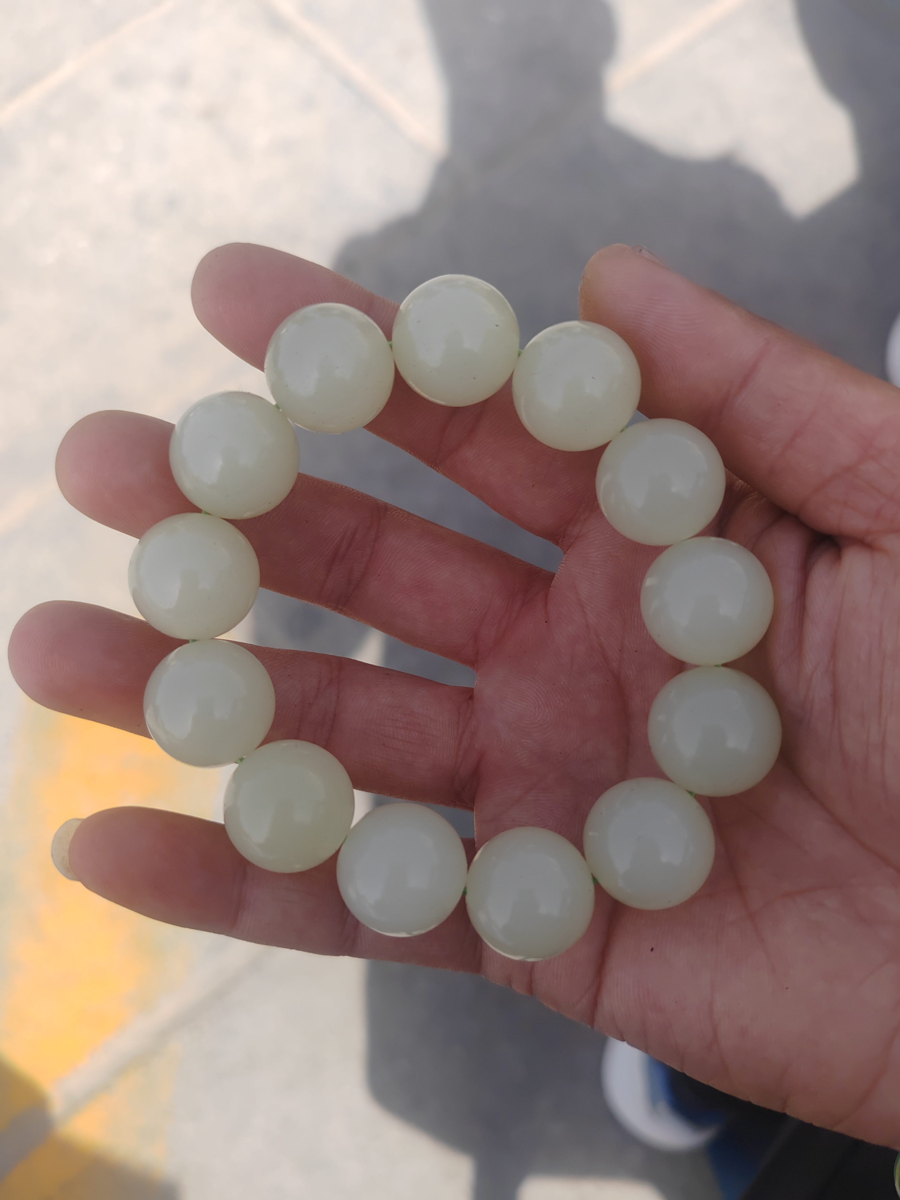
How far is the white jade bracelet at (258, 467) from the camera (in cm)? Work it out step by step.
Opposite edges: (487, 281), (487, 945)
Actual size ≈ 9.9 cm
Size in the image = 945 − 281 = 664 px
Focal length ≈ 940 px
Distance = focal length × actual size / size in the image = 940 × 9.9 / 664 = 14.0 cm
